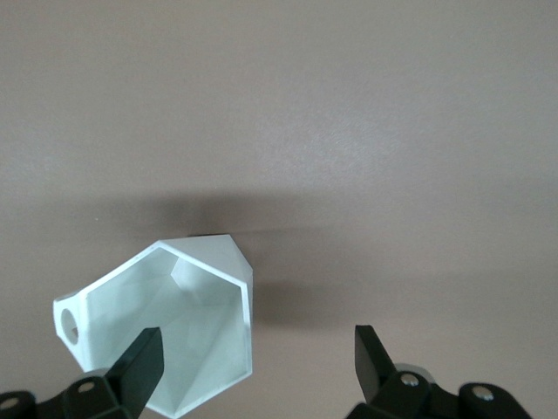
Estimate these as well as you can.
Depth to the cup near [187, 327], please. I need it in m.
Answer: 0.218 meters
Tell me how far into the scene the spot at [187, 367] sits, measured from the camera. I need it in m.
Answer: 0.181 meters
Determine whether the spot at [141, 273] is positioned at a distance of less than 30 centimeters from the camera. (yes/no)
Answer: yes
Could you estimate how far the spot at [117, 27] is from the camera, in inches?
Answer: 9.3 inches
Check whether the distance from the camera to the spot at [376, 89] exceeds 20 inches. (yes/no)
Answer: no
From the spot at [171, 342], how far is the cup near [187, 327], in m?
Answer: 0.019 meters
